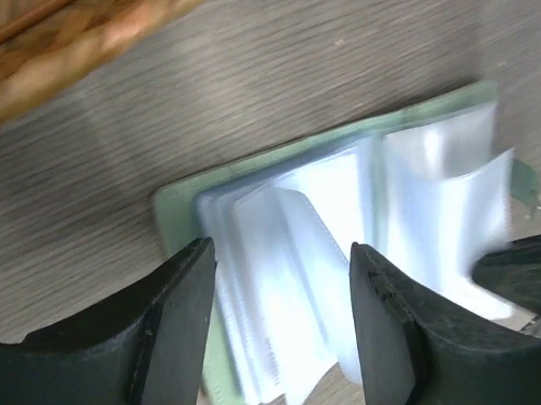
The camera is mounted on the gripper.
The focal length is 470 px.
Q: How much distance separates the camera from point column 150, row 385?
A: Looks like 8.2 cm.
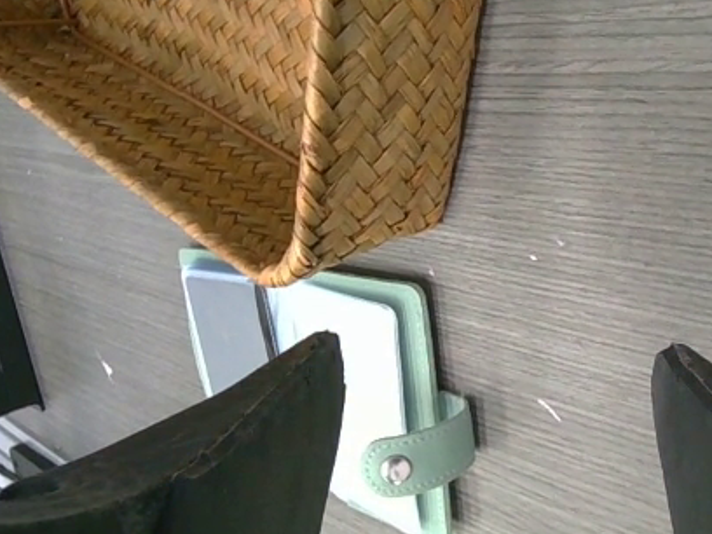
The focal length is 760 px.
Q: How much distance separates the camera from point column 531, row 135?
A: Looks like 21.5 cm.
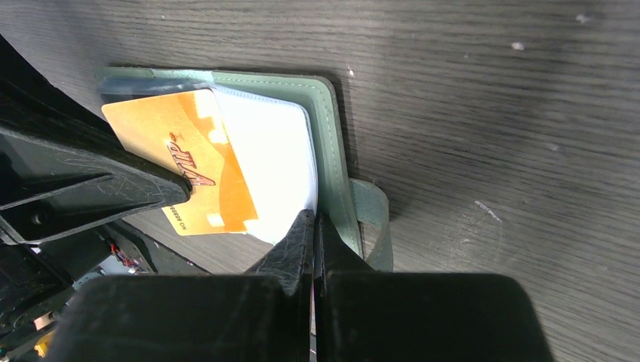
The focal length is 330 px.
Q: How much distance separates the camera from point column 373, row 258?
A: Looks like 11.9 cm.
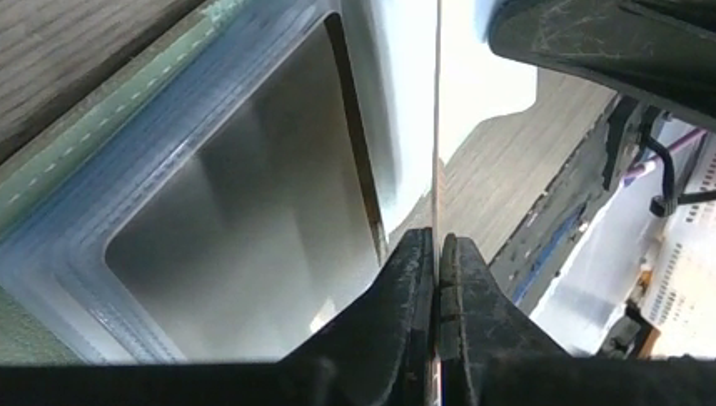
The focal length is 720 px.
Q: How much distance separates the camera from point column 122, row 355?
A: Looks like 12.3 cm.
